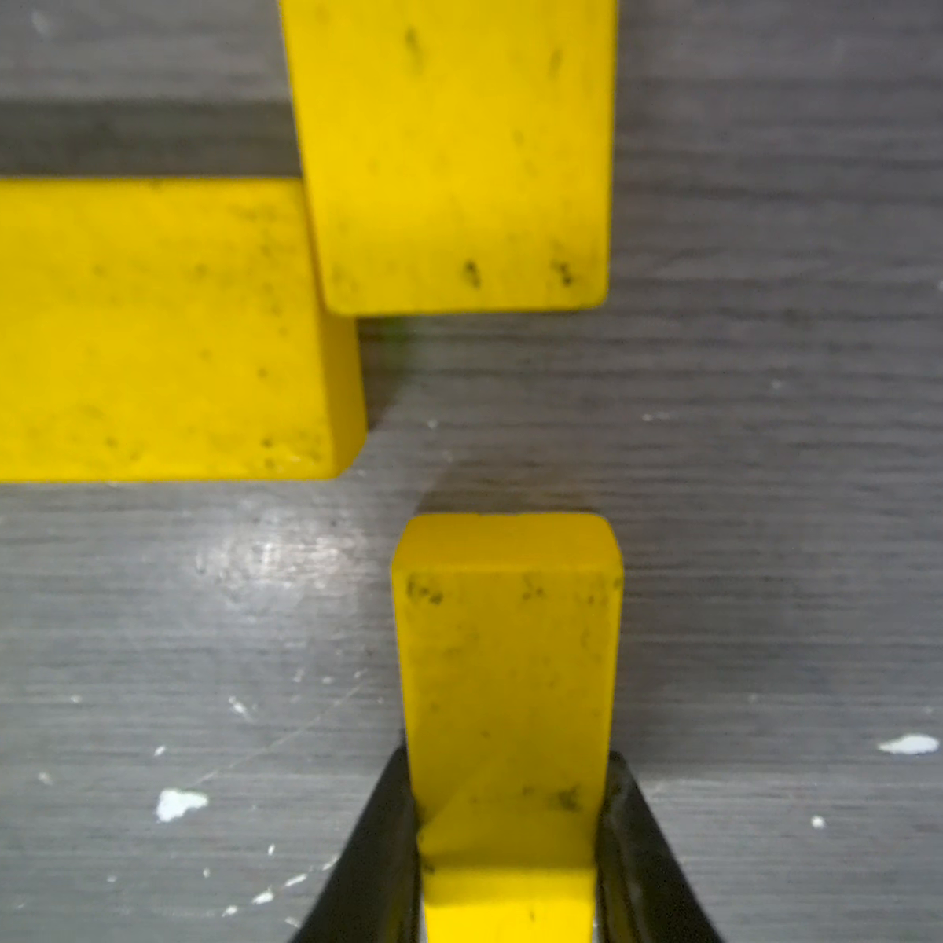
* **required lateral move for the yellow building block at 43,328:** left
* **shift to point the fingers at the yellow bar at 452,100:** left 0.8 cm, up 9.5 cm
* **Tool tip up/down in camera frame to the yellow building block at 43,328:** up
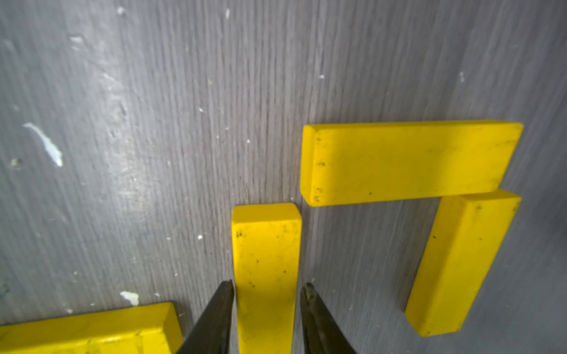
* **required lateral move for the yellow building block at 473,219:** right
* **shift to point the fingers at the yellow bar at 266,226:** left 0.4 cm, up 3.8 cm
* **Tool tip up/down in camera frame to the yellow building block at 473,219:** up
